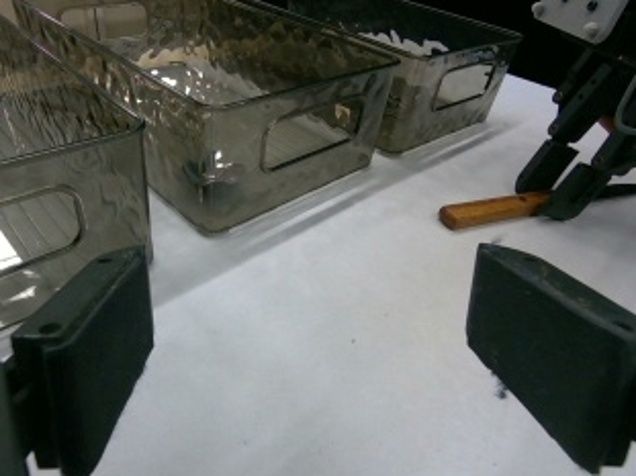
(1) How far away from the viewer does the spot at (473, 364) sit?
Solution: The spot at (473, 364) sits about 203 millimeters away.
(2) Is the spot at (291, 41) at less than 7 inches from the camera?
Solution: No
